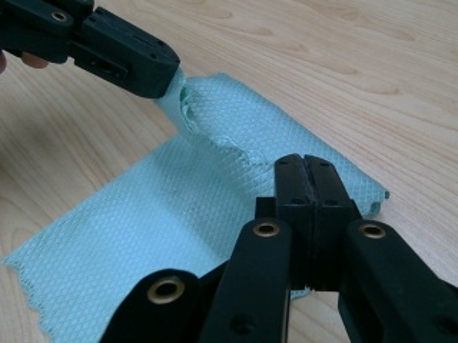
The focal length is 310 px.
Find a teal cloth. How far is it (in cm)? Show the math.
Location: (161, 220)
Endpoints: (9, 265), (304, 129)
Apparent span = sqrt((304 - 9)^2 + (265 - 129)^2) = 325 px
Actual span ≈ 17.2 cm
Distance from the camera = focal length * actual span / apparent span = 310 * 17.2 / 325 = 16.4 cm
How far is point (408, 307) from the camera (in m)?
0.05
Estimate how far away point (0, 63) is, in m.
0.12
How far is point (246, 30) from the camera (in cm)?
26.4
